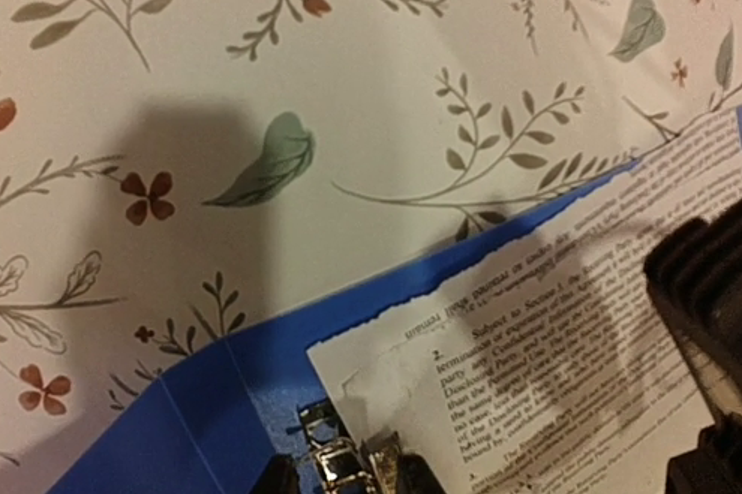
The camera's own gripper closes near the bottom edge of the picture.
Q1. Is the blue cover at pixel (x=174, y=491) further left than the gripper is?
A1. yep

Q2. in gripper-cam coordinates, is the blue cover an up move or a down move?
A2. down

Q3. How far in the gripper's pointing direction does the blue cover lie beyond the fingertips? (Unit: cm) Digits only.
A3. 0.8

